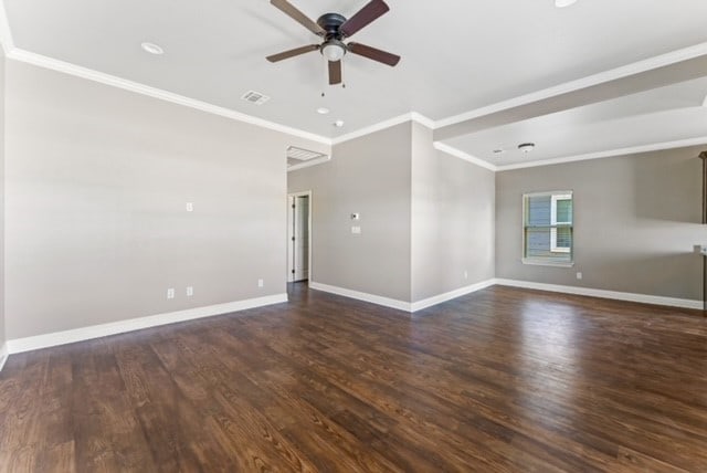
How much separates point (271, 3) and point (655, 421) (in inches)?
155

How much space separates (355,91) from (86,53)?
9.35 feet

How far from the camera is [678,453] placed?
1.72 m

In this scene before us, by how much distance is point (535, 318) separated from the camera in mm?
4355

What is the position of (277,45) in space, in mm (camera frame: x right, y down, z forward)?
(-736, -1852, 2928)

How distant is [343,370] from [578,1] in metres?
3.56

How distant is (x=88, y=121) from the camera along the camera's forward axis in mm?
3432

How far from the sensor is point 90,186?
11.3 ft

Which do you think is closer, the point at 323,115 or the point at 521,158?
the point at 323,115

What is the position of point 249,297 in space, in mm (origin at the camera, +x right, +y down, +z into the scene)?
(-1661, 976, 4793)

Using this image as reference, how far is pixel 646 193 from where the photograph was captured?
5.35 meters

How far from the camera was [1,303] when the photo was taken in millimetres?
2863

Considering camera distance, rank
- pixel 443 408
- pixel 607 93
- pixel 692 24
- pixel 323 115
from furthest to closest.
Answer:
pixel 323 115, pixel 607 93, pixel 692 24, pixel 443 408

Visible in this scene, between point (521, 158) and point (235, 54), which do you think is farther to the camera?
point (521, 158)

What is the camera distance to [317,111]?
448cm

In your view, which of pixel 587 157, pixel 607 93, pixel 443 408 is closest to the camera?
pixel 443 408

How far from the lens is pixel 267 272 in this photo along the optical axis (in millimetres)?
5039

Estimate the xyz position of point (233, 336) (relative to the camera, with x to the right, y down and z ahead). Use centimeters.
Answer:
(-142, 118, 356)

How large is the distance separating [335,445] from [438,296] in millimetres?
3818

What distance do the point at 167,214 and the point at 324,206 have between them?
114 inches

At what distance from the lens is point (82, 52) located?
3.06 metres

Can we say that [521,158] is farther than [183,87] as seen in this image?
Yes

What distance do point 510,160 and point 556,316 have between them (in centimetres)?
352
